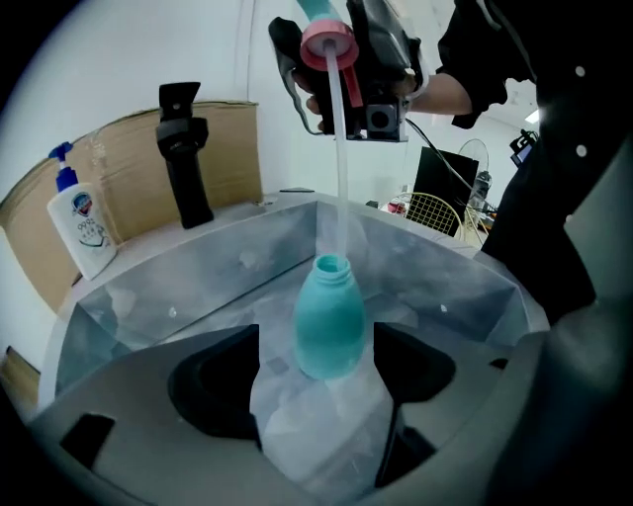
[request] What depth would a depth sensor at the camera report for the spot at column 287, row 272?
[reply] 31.0 cm
[request] For this image, determine the depth of the spot at column 444, row 245.
[reply] 16.2 cm
[request] Which one is farther, camera-wise: the spot at column 189, row 251 or the spot at column 204, row 307?
[reply] the spot at column 204, row 307
[request] Estimate the camera's range to the spot at column 368, row 321.
[reply] 21.7 cm
